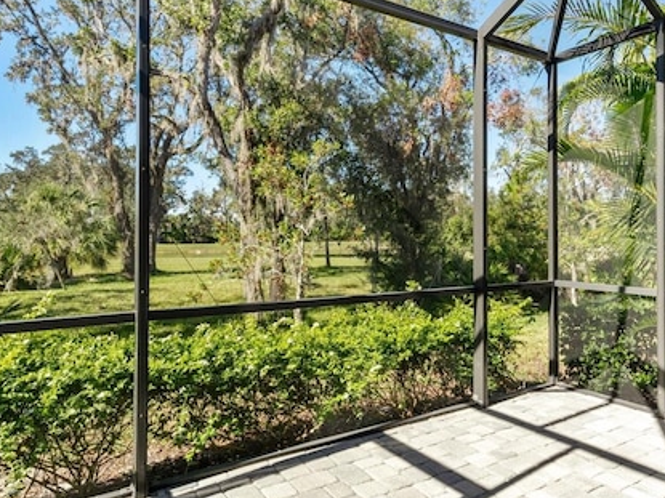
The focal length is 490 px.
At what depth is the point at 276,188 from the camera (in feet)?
14.6

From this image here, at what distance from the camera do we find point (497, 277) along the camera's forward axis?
4.77 metres

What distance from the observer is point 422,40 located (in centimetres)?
497

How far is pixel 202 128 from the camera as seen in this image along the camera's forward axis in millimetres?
4174

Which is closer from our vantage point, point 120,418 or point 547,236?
point 120,418

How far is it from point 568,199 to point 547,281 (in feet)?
2.57

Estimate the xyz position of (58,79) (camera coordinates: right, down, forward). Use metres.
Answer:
(-1.92, -1.21, 3.58)

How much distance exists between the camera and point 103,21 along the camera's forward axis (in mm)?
3733

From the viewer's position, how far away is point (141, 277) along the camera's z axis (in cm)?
276

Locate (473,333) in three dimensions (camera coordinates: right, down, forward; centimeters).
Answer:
(120, 72, 413)

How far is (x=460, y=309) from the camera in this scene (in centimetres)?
426

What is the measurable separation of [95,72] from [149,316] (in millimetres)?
2060

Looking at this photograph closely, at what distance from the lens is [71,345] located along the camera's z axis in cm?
297

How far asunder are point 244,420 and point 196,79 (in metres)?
2.73

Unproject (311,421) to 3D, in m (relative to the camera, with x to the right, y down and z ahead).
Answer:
(-0.14, 1.23, 3.61)

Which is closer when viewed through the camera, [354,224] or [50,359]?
[50,359]

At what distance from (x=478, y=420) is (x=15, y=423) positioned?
2.95 metres

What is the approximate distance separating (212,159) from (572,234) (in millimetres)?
3294

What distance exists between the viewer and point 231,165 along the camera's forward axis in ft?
14.0

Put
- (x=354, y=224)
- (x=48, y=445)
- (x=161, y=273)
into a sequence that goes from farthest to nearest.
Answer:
(x=354, y=224), (x=161, y=273), (x=48, y=445)

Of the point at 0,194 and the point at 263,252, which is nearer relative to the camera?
the point at 0,194

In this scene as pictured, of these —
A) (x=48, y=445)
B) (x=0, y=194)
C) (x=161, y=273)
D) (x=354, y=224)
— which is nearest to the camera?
(x=48, y=445)

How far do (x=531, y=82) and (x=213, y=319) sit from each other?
3710 millimetres
